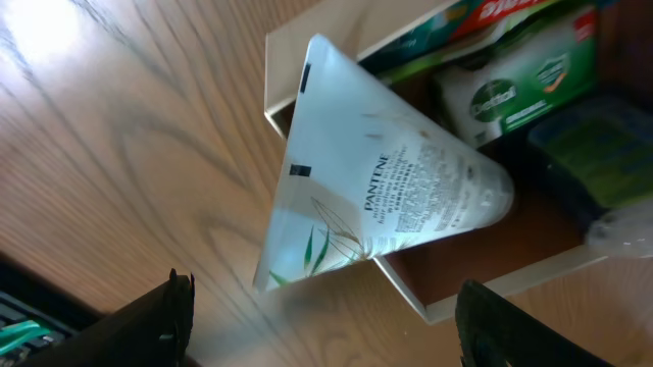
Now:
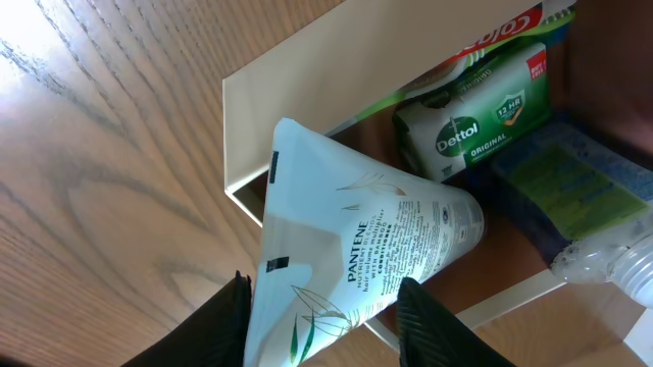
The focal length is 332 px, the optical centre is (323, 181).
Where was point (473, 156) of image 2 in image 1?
[509, 123]
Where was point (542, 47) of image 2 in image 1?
[591, 8]
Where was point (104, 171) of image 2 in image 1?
[155, 120]
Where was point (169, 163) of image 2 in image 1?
[213, 116]
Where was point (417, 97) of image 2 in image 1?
[454, 60]
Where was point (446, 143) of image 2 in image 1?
[481, 107]
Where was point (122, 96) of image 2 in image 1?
[175, 47]
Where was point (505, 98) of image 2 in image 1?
[546, 61]
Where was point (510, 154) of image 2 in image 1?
[549, 125]
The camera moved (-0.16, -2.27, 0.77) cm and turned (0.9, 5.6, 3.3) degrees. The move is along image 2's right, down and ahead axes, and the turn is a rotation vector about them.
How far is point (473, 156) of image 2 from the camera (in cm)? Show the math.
Same point in image 1: (509, 123)
Lens distortion: small
With the camera's turn undone = (509, 123) rotated by (-0.9, -5.6, -3.3) degrees = (465, 122)
Disparity in y = 122 − 156 = -34 px
Pixels from centre = 122 − 181 = -59 px
Depth = (focal length × move down − pixels from centre × move ahead) / disparity = (332 × (-2.27) − (-59) × 0.77) / (-34) = (-753.64 − (-45.43)) / (-34) = -708.21 / (-34) = 20.8 cm
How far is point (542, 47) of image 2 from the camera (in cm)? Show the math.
Same point in image 1: (591, 8)
Lens distortion: small
With the camera's turn undone = (591, 8) rotated by (-0.9, -5.6, -3.3) degrees = (530, 13)
Disparity in y = 13 − 47 = -34 px
Pixels from centre = 13 − 181 = -168 px
Depth = (focal length × move down − pixels from centre × move ahead) / disparity = (332 × (-2.27) − (-168) × 0.77) / (-34) = (-753.64 − (-129.36)) / (-34) = -624.28 / (-34) = 18.4 cm
